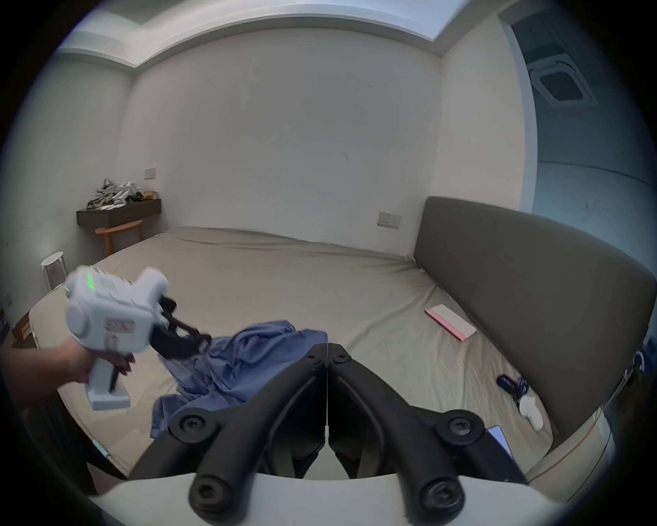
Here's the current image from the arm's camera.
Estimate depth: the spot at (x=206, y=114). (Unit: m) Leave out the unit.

1.035

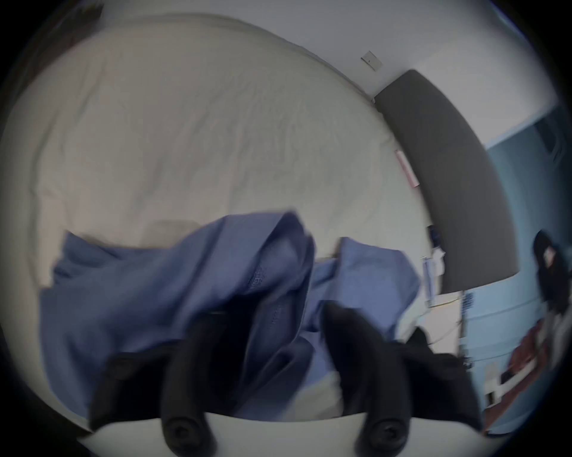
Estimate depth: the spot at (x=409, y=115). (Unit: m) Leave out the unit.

0.763

